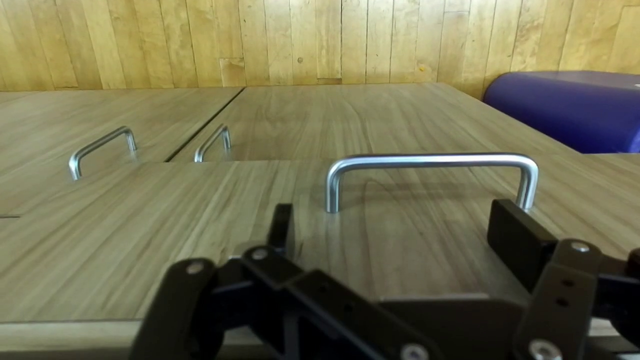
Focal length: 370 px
From the camera's viewpoint, the farther of the handle near x=432, y=160 and the surface at x=263, y=192 is the surface at x=263, y=192.
Relative to the camera, the surface at x=52, y=324 sits at a depth of 12.3 cm.
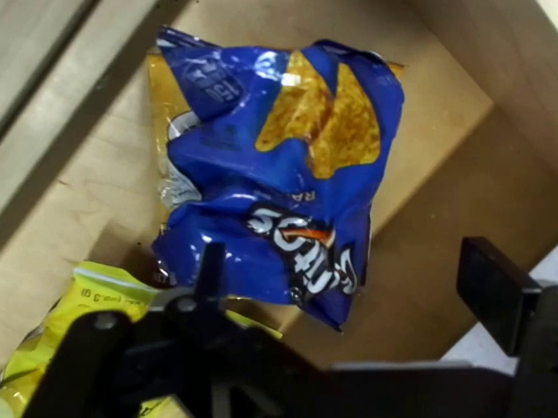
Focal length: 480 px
From the camera's viewpoint, the farther of the surface at x=531, y=386 and the blue chip bag near x=283, y=168 is the blue chip bag near x=283, y=168.
Relative to the camera, the surface at x=514, y=302 sits at a depth of 13.2 cm.
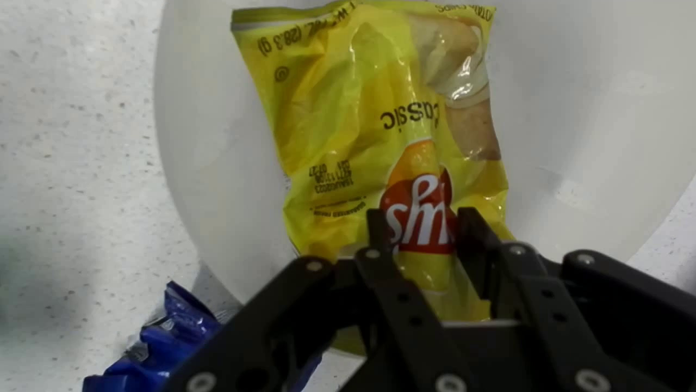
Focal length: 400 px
From the camera's viewpoint, the farther of the surface at x=418, y=235 and the surface at x=270, y=351 is the surface at x=418, y=235.
Relative to the camera, the surface at x=250, y=214 sits at a depth of 22.0 cm.
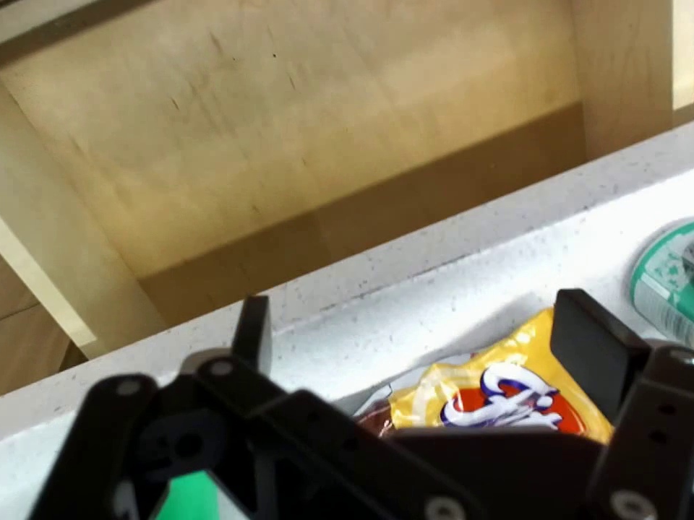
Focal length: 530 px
From the camera's viewpoint, the farther of the surface at x=118, y=99 and the snack bag near x=507, y=393 is the surface at x=118, y=99.
Relative to the camera, the surface at x=392, y=410 sits at a depth of 25.1 cm.
